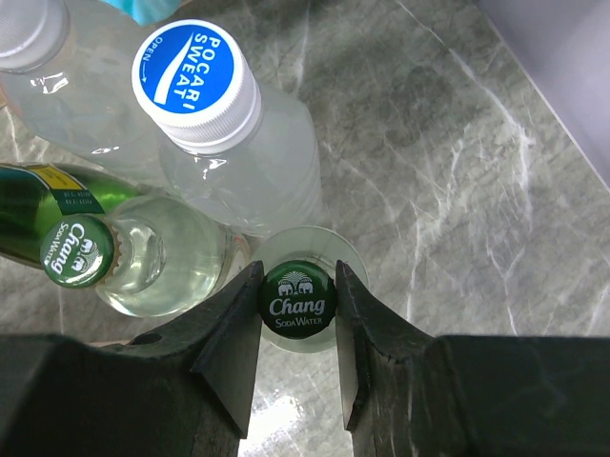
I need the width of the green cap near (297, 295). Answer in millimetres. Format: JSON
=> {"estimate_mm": 26}
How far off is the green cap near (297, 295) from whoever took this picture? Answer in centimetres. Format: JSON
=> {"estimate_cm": 12.6}
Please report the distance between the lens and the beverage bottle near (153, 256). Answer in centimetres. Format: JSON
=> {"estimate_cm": 15.8}
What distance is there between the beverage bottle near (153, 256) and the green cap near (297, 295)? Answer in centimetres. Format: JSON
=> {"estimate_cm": 7.0}
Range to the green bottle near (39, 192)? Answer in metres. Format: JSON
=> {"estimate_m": 0.179}
